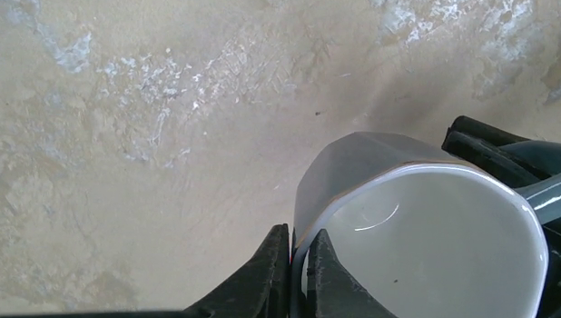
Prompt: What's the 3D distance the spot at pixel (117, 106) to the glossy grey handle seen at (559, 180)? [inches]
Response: 10.7 inches

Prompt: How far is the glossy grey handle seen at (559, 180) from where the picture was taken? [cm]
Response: 13.3 centimetres

